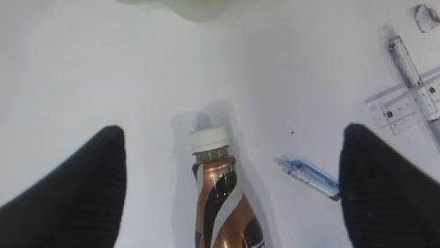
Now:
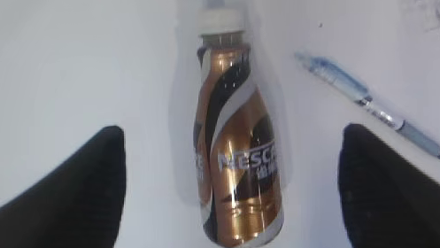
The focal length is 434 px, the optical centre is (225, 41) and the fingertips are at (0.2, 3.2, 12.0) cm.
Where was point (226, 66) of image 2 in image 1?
[216, 178]
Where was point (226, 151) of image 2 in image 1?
out of view
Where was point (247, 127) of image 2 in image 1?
[238, 231]
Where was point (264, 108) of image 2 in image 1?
[252, 212]
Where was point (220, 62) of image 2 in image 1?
[211, 175]
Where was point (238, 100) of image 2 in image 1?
[229, 207]
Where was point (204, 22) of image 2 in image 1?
[196, 141]
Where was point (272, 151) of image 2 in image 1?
out of view
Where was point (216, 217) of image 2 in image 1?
out of view
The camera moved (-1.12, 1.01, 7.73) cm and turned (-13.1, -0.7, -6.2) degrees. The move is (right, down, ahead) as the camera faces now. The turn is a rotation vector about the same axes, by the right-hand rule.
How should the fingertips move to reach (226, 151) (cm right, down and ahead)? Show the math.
In image 1: out of view, so can't triangulate
Depth ≈ 28.1 cm
Right of the camera = (x - centre x) × depth / focal length = (226 - 225) × 28.1 / 434 = 0.1 cm
Down from the camera = (y - centre y) × depth / focal length = (151 - 41) × 28.1 / 434 = 7.1 cm
Offset = (right, down, depth) - fingertips = (0.1, 7.1, 28.1) - (0.2, 3.2, 12.0) = (-0.1, 3.9, 16.1) cm
Is that point where the fingertips would close? no
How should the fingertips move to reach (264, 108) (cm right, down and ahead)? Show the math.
In image 1: (252, 212)
Lens distortion: small
Corrected for the turn = (252, 212) rotated by (13.1, 0.7, 6.2) degrees = (243, 107)
Parallax in x = 243 - 264 = -21 px
Pixels from centre = 243 - 225 = 18 px
Depth = (focal length × move right - pixels from centre × move ahead) / parallax = (434 × (-1.12) - 18 × 7.73) / (-21) = (-486.08 - 139.14) / (-21) = -625.22 / (-21) = 29.8 cm
Right of the camera = (x - centre x) × depth / focal length = (264 - 225) × 29.8 / 434 = 2.7 cm
Down from the camera = (y - centre y) × depth / focal length = (108 - 41) × 29.8 / 434 = 4.6 cm
Offset = (right, down, depth) - fingertips = (2.7, 4.6, 29.8) - (0.2, 3.2, 12.0) = (2.5, 1.4, 17.8) cm
Is that point where the fingertips would close? no
